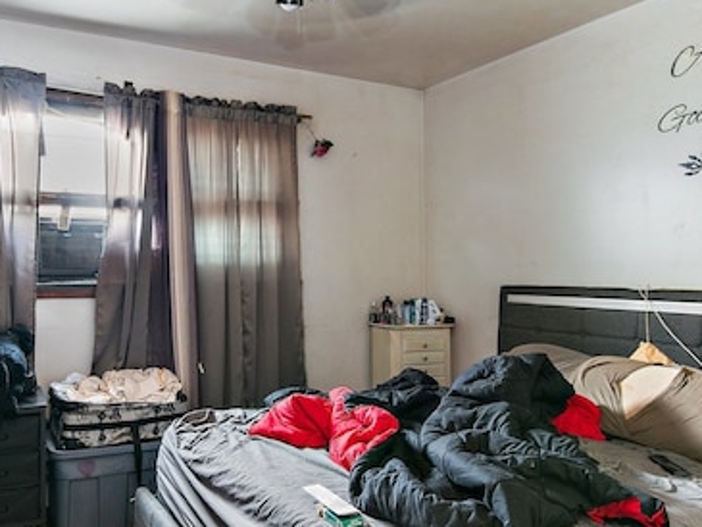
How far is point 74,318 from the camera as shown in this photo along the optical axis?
10.0 ft

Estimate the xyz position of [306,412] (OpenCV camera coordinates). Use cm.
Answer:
(-19, 61, 235)

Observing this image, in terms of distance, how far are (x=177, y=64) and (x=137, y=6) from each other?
62 centimetres

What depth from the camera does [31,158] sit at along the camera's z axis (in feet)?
9.41

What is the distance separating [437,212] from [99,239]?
7.89 feet

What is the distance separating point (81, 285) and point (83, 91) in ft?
3.68

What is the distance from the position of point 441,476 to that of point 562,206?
229 cm

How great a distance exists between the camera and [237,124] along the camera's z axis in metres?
3.55

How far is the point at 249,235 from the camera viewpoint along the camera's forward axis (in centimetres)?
356

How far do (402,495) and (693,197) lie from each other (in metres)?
2.27

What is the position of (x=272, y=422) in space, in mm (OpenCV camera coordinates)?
(-329, 648, 2303)

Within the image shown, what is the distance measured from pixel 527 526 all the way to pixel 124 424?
2060mm

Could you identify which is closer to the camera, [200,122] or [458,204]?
[200,122]

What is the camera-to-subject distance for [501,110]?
3875 millimetres

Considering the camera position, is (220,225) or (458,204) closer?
(220,225)

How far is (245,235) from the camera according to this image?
3.54 metres

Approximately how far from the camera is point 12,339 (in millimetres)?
2694

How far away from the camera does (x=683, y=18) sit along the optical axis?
3012mm

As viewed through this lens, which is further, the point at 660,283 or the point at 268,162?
the point at 268,162

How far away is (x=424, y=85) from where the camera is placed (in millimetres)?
4367

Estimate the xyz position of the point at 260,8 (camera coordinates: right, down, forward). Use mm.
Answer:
(-475, -1310, 2906)
